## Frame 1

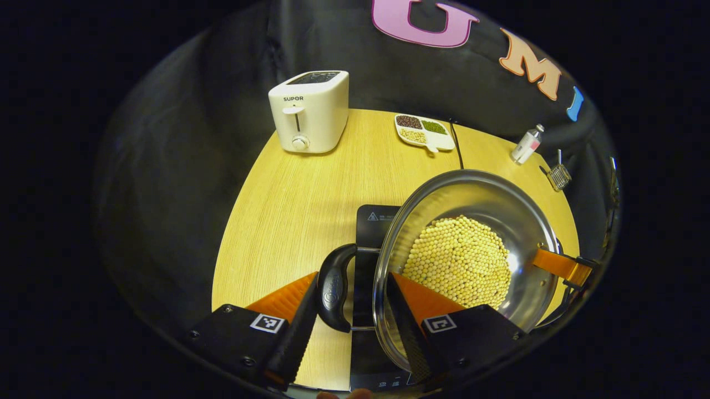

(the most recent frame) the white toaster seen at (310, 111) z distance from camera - 25.3 cm
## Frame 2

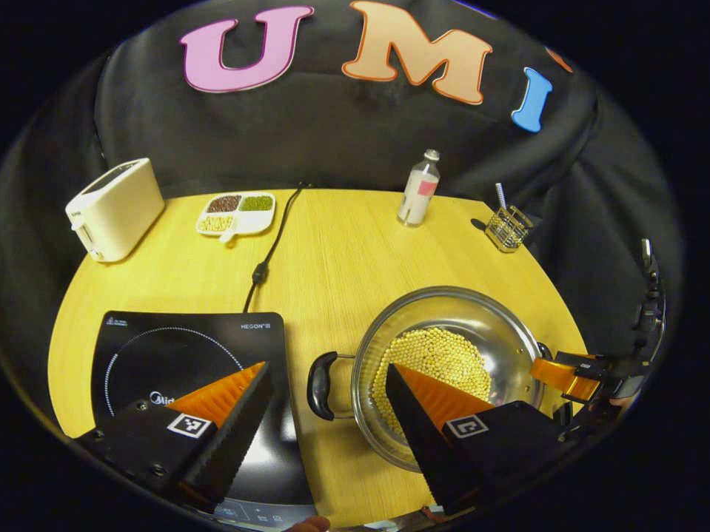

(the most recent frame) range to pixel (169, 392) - 15.4 cm
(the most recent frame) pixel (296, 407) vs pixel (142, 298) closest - Pixel (296, 407)
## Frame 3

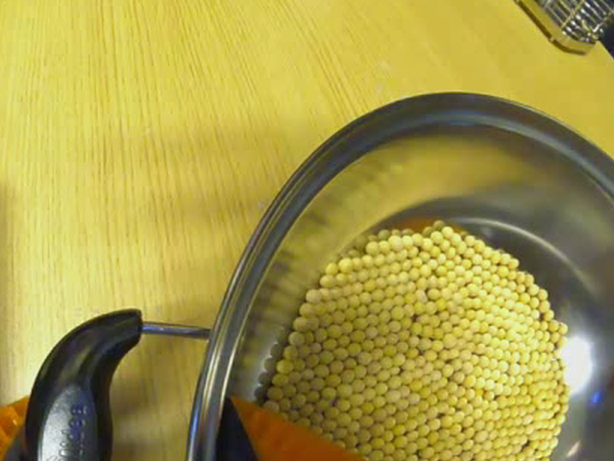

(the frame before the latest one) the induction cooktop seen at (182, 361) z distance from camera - 18.4 cm
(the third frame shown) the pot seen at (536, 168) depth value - 21.1 cm
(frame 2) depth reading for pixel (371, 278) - 39.0 cm
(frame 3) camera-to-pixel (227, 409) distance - 13.4 cm
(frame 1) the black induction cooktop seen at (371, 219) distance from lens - 22.6 cm
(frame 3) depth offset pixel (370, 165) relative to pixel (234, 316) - 5.0 cm
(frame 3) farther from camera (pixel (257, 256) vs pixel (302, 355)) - Pixel (302, 355)
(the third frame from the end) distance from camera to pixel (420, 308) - 8.1 cm
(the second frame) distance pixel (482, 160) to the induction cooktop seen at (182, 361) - 80.2 cm
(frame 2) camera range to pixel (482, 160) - 54.3 cm
